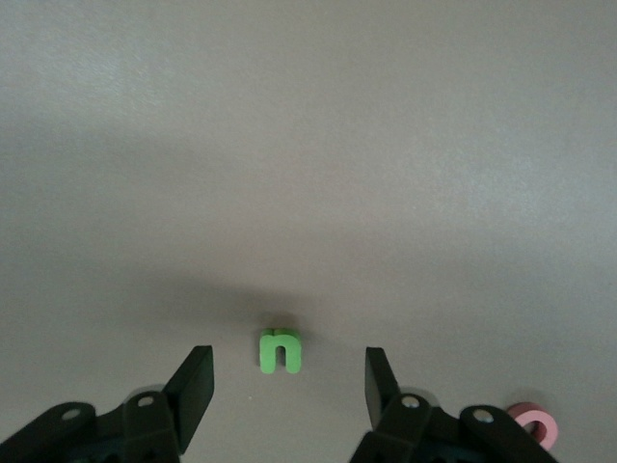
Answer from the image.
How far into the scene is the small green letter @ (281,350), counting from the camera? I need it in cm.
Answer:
Around 21.7 cm.
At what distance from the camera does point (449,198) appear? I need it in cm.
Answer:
Around 20.7 cm.
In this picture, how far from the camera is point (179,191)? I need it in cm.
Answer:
Around 19.9 cm.
